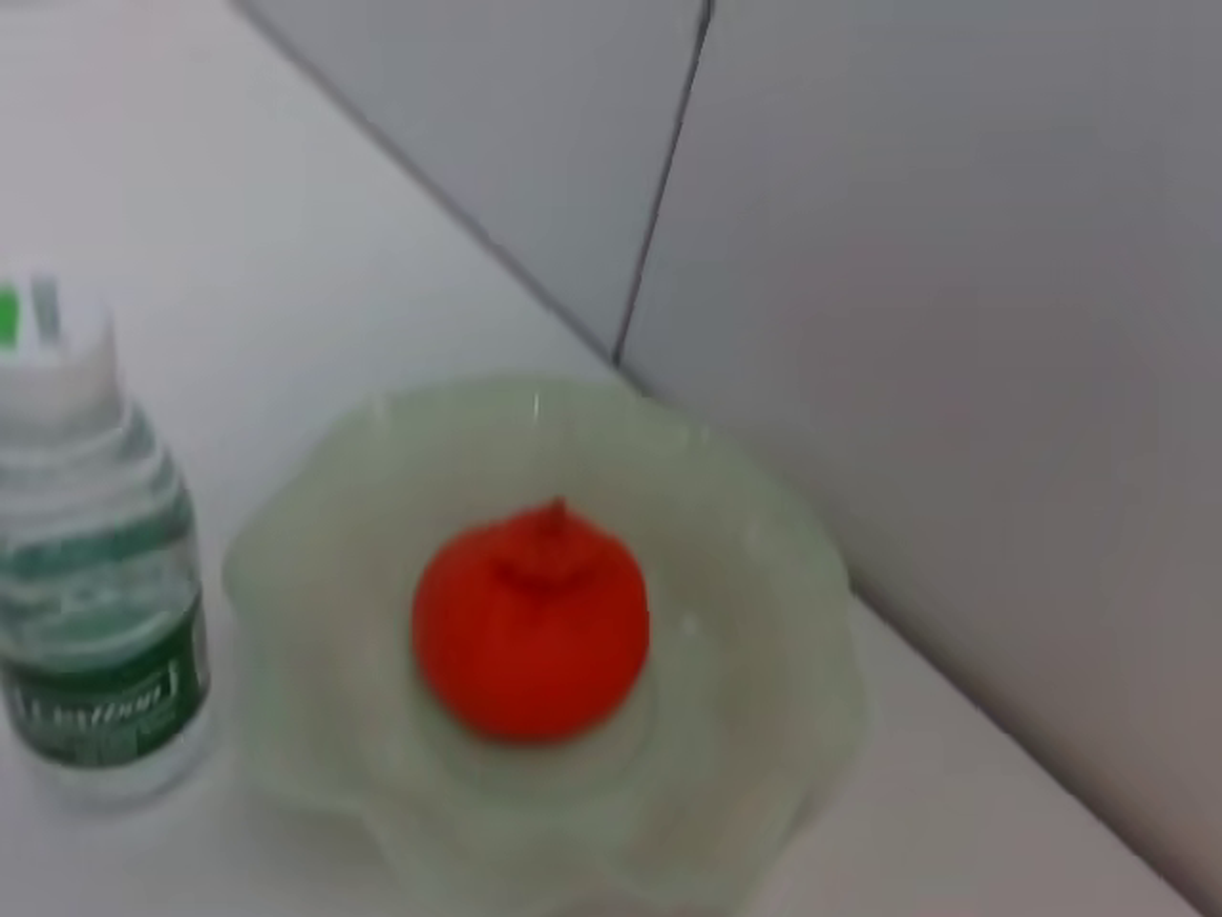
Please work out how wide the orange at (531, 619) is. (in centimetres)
8.6
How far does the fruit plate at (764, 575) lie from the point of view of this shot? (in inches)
17.7
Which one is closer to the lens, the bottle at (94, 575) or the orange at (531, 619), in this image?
bottle
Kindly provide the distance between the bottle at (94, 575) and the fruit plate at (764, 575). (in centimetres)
24.2
